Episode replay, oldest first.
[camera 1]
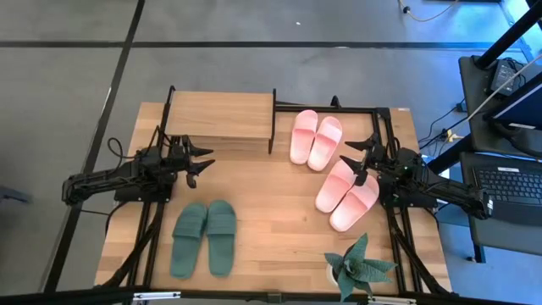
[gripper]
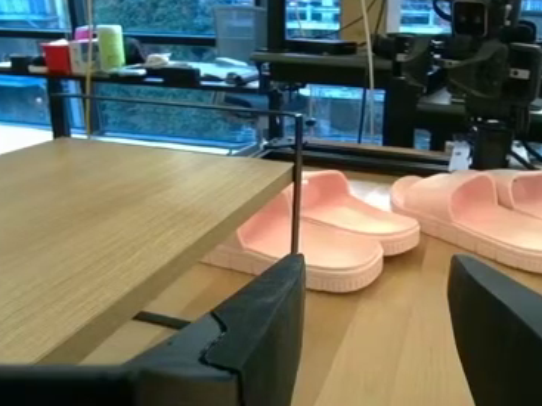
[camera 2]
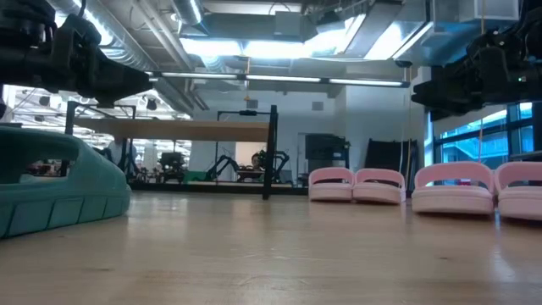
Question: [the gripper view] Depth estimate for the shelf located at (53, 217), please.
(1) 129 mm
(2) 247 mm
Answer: (2)

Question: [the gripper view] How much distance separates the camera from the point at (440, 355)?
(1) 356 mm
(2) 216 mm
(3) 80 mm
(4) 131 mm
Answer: (1)

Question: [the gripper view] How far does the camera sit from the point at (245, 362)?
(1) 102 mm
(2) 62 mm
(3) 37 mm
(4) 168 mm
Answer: (2)

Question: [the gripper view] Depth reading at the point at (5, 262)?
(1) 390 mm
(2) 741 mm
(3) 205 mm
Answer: (3)

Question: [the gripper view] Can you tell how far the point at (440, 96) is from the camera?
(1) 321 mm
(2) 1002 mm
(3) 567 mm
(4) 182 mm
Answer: (2)

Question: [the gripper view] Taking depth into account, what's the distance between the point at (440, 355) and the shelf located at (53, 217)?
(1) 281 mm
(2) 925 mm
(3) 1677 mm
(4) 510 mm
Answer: (1)

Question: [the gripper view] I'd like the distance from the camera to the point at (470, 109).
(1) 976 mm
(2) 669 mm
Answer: (2)

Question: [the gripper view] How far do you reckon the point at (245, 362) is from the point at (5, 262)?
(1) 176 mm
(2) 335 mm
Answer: (1)

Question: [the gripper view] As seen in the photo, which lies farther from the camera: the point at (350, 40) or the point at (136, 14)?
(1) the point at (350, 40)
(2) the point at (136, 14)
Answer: (2)

